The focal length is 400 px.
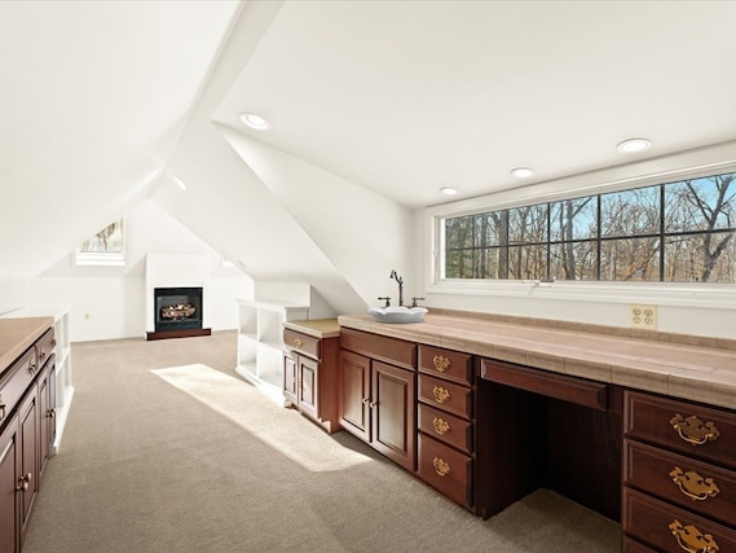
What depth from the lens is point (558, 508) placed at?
78.6 inches

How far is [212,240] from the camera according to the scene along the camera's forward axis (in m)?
4.39

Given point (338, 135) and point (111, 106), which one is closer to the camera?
point (111, 106)

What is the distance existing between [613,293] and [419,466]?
135 cm

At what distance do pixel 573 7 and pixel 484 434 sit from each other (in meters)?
1.68

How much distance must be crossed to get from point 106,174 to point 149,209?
13.8 feet

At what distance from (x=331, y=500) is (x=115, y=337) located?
6115mm

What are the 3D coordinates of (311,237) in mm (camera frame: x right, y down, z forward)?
(-394, -267, 2721)

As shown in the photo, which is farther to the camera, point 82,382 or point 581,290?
point 82,382

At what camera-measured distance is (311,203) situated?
102 inches

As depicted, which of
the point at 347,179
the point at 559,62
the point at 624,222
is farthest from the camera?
the point at 347,179

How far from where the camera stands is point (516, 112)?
1696 millimetres

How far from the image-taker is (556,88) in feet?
4.95

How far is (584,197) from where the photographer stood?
2.26 meters

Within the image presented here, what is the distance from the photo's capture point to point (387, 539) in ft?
5.68

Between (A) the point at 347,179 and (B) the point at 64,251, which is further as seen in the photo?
(B) the point at 64,251

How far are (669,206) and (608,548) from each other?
157cm

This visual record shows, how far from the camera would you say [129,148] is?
2.12m

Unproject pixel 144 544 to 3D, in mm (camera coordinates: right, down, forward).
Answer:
(-958, 1145, 1672)

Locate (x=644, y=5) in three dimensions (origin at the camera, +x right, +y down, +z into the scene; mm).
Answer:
(763, -746, 1114)

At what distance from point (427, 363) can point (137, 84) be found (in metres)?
1.76

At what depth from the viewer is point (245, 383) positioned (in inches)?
159

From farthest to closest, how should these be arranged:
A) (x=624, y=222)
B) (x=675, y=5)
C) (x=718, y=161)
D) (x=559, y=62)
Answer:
(x=624, y=222) > (x=718, y=161) > (x=559, y=62) > (x=675, y=5)
